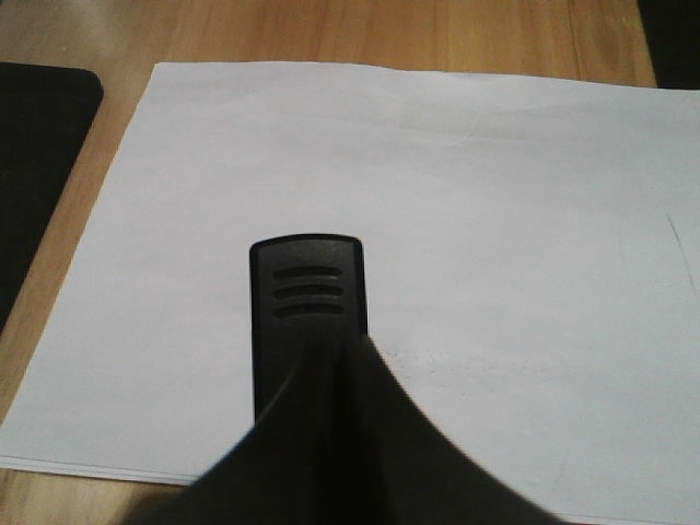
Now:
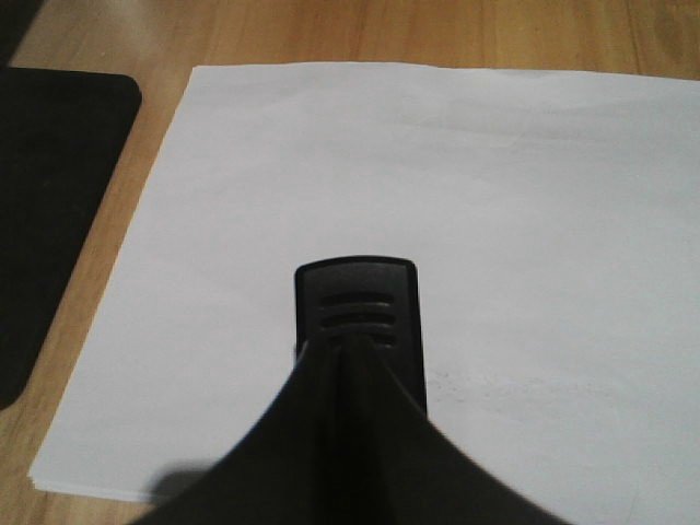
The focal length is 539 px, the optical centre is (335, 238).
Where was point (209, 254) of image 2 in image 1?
[169, 243]
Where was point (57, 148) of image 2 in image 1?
[17, 140]
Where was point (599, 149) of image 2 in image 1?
[540, 147]
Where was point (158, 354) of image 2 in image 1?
[117, 340]
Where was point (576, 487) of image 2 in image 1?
[513, 456]
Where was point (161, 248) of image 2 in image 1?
[121, 238]
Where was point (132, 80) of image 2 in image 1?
[94, 75]
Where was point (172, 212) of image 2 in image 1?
[133, 203]
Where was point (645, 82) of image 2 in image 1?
[583, 86]
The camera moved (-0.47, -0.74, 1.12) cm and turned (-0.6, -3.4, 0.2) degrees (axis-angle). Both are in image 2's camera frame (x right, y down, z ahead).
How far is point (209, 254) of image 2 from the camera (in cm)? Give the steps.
Same point in image 1: (169, 243)
Lens distortion: small
Without the rotation = (169, 243) rotated by (0.6, 3.4, -0.2) degrees = (203, 238)
Shift in y = 238 - 254 = -16 px
Pixels from centre = 238 - 238 = 0 px
Depth = (focal length * move down - pixels from centre * move ahead) / shift = (539 * (-0.74) - 0 * 1.12) / (-16) = (-398.86 - 0) / (-16) = -398.86 / (-16) = 24.9 cm
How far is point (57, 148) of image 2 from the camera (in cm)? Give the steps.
Same point in image 1: (17, 140)
Lens distortion: small
Without the rotation = (17, 140) rotated by (0.6, 3.4, -0.2) degrees = (58, 138)
Shift in y = 138 - 148 = -10 px
Pixels from centre = 138 - 238 = -100 px
Depth = (focal length * move down - pixels from centre * move ahead) / shift = (539 * (-0.74) - (-100) * 1.12) / (-10) = (-398.86 - (-112)) / (-10) = -286.86 / (-10) = 28.7 cm
